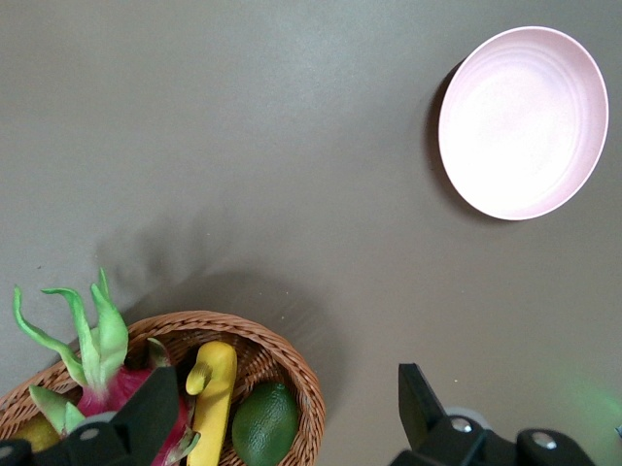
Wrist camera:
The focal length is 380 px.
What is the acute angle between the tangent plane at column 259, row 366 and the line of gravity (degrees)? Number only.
88

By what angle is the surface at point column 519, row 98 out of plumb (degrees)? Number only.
90

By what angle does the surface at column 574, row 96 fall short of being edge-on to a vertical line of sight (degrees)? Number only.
69

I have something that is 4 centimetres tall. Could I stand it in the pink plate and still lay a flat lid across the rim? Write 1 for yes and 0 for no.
0

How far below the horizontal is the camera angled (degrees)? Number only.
76

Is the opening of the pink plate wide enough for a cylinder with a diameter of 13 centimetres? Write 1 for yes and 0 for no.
1

